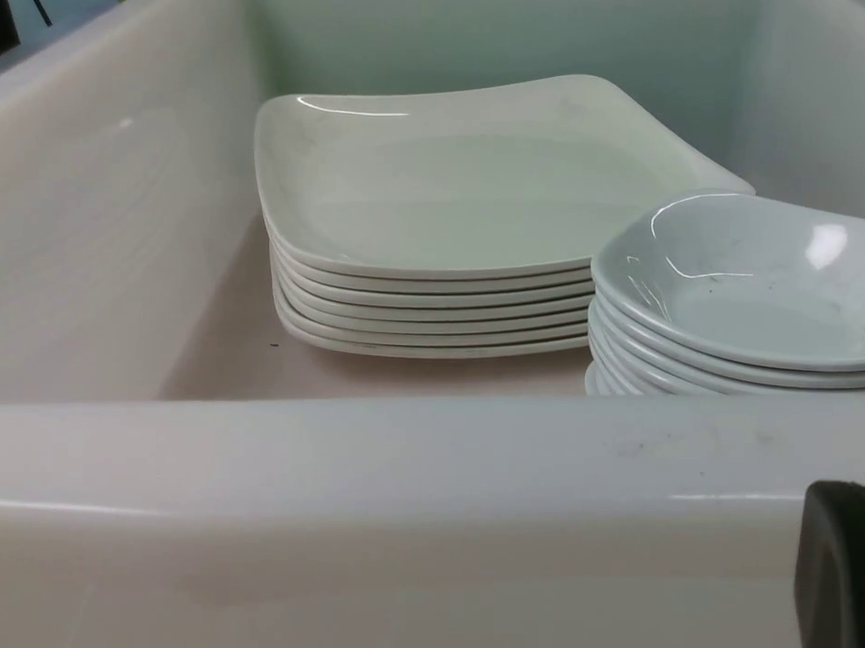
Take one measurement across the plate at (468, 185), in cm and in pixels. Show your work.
True size ≈ 24.3 cm
Edge pixels: (260, 196), (718, 164)
Size in pixels = √((718 - 260)² + (196 - 164)²) = 459 px
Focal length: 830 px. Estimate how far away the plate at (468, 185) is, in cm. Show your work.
Distance = focal length · true size / size in pixels = 830 · 24.3 / 459 = 43.9 cm
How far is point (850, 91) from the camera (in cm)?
44.1
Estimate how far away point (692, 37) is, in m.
0.57
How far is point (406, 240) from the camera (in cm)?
41.7
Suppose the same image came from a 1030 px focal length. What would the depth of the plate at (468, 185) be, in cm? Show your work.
Distance = focal length · true size / size in pixels = 1030 · 24.3 / 459 = 54.5 cm
